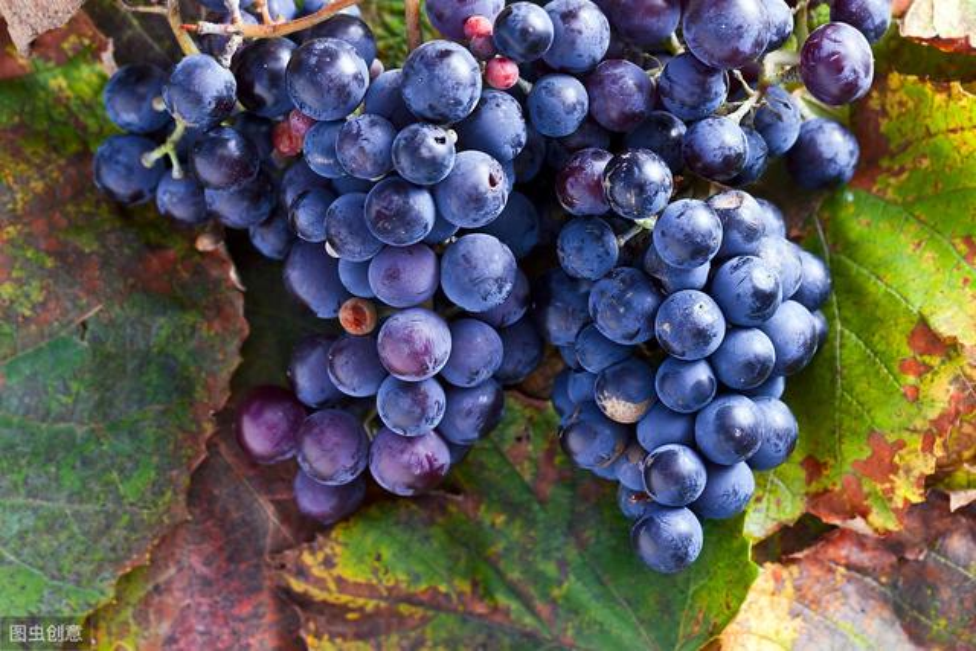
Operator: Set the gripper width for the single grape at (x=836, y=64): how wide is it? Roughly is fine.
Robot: 17 mm
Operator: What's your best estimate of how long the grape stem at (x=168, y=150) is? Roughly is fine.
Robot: 12 mm
